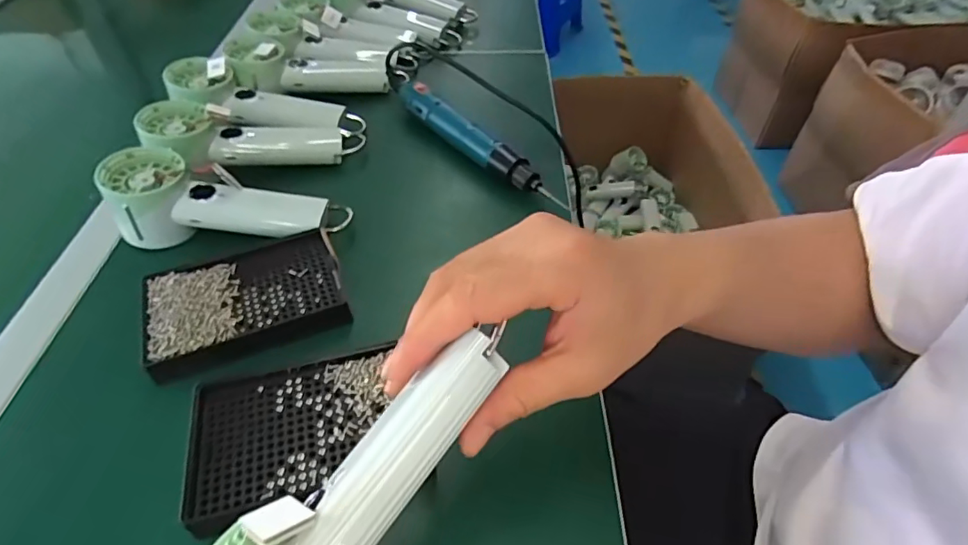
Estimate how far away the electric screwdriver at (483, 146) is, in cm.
52.2
